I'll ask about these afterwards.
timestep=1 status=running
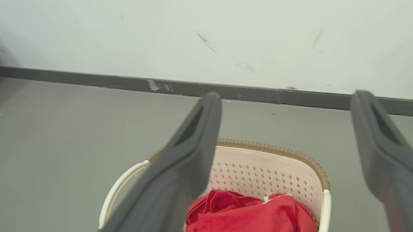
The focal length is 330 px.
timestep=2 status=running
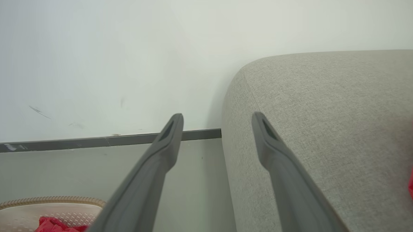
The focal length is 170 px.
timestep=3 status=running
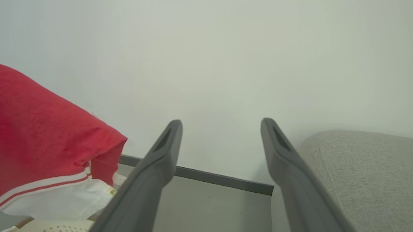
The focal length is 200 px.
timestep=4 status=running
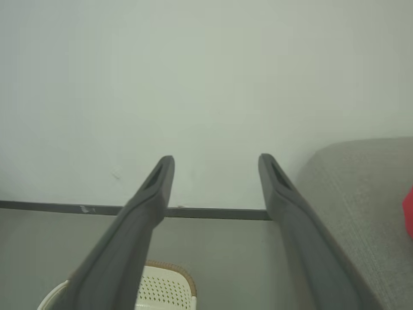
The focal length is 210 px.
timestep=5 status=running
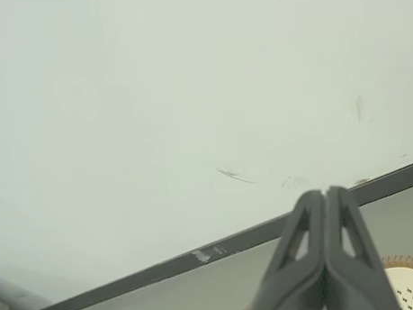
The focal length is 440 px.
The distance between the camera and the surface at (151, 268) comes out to 98.4 centimetres.
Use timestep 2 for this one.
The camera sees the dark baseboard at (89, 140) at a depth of 56.7 centimetres.
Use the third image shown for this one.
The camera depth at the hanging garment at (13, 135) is 20.4 centimetres.
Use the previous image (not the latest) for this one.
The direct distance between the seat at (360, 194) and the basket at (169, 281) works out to 40.4 centimetres.
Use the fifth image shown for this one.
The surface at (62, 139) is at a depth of 78.7 centimetres.
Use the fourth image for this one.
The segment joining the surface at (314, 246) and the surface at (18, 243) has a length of 97.2 centimetres.
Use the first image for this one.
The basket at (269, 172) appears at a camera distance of 50.9 centimetres.
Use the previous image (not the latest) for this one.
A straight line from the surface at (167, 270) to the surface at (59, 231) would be 53.6 centimetres long.
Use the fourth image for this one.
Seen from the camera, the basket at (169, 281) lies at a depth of 45.7 centimetres.
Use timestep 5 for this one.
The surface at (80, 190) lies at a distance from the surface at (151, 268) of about 24.1 centimetres.
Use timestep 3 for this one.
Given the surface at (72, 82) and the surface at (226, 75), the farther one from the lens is the surface at (72, 82).
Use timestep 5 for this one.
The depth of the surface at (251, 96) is 63.9 centimetres.
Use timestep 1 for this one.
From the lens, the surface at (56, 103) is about 98.7 centimetres away.
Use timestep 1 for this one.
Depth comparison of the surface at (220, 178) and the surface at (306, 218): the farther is the surface at (220, 178).
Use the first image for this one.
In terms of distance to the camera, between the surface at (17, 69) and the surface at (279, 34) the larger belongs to the surface at (17, 69).
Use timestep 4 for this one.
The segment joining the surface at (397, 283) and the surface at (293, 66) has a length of 36.7 centimetres.
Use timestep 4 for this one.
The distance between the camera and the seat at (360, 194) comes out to 29.9 centimetres.
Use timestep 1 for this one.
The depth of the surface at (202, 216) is 47.6 centimetres.
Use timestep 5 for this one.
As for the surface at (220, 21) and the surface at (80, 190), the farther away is the surface at (80, 190).
